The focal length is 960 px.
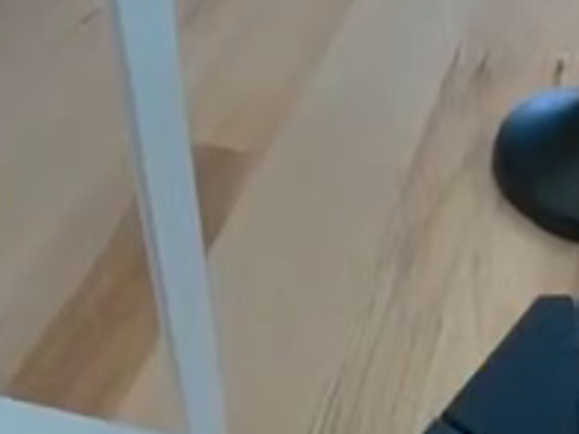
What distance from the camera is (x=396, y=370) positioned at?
24.3 centimetres

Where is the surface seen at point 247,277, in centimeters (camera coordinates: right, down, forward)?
(-1.0, 1.6, 27.0)

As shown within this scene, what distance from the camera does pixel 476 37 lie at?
1.157 ft

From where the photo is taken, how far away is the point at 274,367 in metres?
0.247

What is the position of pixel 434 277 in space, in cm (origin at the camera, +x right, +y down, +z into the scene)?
(4.0, 1.7, 26.5)

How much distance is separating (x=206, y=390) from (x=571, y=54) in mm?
201

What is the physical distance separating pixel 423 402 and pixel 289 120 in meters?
0.119

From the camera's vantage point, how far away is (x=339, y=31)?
359 mm

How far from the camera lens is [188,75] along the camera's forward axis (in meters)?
0.342

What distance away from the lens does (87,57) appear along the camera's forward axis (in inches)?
13.90

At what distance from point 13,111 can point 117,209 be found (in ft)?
0.203

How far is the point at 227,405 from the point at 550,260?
0.097 metres

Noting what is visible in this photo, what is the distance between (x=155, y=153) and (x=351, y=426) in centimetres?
9.4

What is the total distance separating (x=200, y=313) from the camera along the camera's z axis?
8.04 inches

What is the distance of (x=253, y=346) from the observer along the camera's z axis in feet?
0.827

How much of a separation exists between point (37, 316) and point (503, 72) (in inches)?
6.81

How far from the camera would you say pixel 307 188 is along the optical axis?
296mm

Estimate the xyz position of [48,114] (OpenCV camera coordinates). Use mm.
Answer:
(-74, -33, 328)
